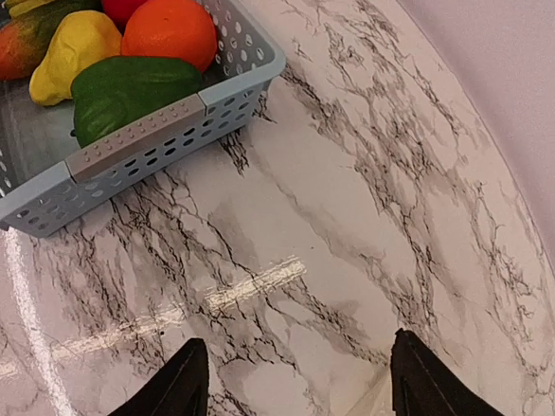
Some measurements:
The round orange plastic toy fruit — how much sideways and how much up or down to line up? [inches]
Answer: left: 3.3 and up: 4.0
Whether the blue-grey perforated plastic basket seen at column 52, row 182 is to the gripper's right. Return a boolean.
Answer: False
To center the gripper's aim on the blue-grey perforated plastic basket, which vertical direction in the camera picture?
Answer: up
